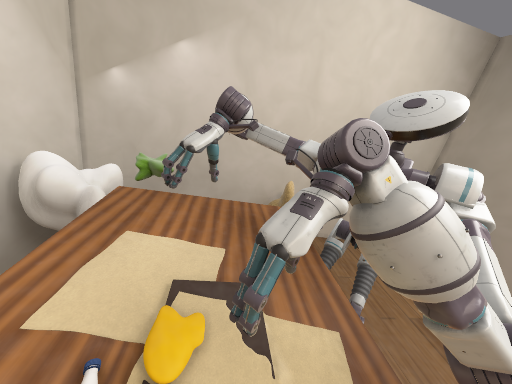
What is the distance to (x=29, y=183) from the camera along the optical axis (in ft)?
3.82

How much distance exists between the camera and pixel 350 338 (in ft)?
1.76

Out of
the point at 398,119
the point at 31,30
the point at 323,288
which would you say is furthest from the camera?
the point at 31,30

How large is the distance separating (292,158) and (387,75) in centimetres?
218.6

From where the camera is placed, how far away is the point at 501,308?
0.38m

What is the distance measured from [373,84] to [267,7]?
3.768 feet

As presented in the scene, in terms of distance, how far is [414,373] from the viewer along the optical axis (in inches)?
48.51

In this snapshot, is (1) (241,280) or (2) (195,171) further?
(2) (195,171)

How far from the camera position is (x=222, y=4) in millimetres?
1566

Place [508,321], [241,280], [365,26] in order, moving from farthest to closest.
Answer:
[365,26], [508,321], [241,280]

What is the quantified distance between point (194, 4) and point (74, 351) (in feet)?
6.74

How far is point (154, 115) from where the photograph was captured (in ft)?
5.85

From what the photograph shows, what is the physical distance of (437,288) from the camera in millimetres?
274

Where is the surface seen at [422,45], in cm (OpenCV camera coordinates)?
(150.8, -132.7, 187.5)

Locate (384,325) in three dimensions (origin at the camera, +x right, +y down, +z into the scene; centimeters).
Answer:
(93.7, 97.4, 151.0)

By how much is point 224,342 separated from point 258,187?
1.77 meters

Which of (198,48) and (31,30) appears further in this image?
(198,48)

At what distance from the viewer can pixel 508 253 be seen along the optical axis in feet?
5.58

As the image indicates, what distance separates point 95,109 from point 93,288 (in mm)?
1758

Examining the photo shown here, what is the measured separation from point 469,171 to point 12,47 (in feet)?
7.03

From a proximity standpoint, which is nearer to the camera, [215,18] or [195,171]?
[215,18]

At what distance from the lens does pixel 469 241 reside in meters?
0.28

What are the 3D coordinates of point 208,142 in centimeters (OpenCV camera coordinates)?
(-12.8, -13.4, 55.9)
